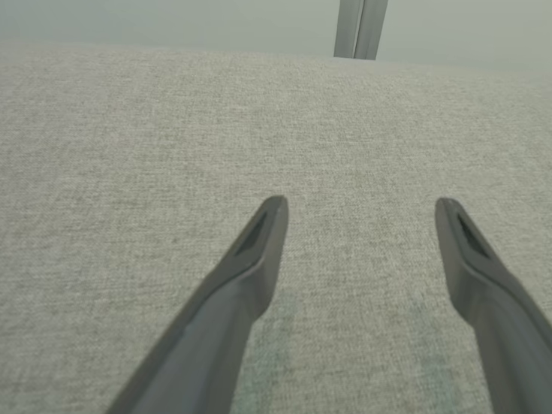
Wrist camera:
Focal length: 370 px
Which lies at a shorter distance from the camera: the spot at pixel (58, 372) or the spot at pixel (547, 335)? Answer in a sentence. I'd say the spot at pixel (547, 335).
Which lies at a shorter distance from the camera: the spot at pixel (235, 295) or the spot at pixel (536, 138)? Answer in a sentence. I'd say the spot at pixel (235, 295).
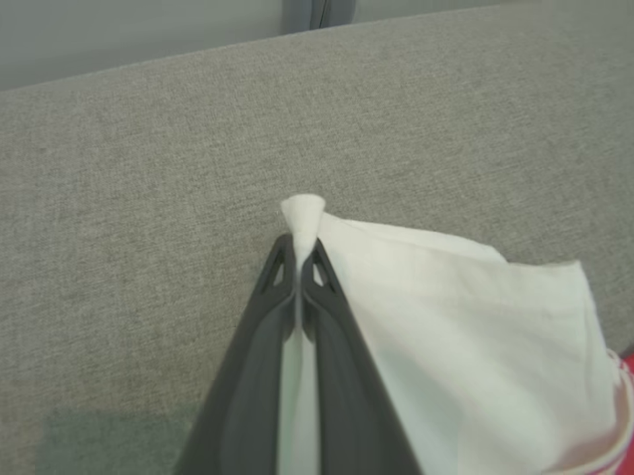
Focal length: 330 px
Which lies at a shorter distance from the camera: the spot at pixel (476, 115) or the spot at pixel (96, 331)? Answer in a sentence. I'd say the spot at pixel (96, 331).
Which lies at a shorter distance from the camera: the spot at pixel (590, 95) or the spot at pixel (417, 126)? Answer in a sentence. I'd say the spot at pixel (417, 126).
